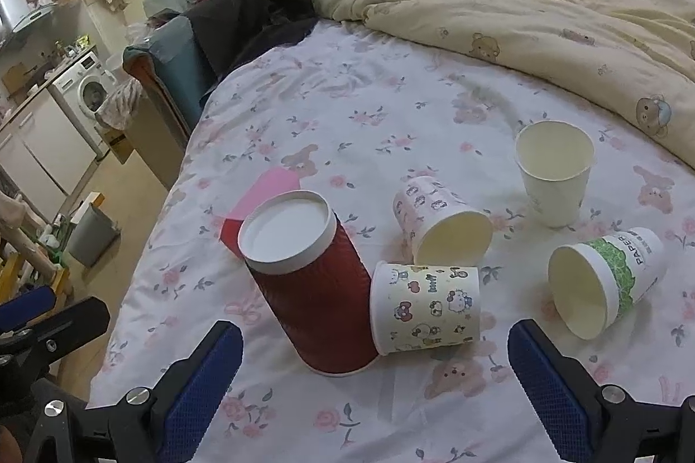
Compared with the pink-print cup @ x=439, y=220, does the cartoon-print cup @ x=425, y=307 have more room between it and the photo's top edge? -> yes
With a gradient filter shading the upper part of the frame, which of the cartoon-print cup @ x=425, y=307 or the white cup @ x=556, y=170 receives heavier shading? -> the white cup
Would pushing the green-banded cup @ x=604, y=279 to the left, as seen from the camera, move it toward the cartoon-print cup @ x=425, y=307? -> yes
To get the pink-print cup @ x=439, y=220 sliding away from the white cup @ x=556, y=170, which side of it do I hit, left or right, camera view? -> right
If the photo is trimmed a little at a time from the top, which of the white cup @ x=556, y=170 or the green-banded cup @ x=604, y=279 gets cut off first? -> the white cup
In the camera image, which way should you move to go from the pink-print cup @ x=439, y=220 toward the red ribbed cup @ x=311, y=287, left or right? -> left
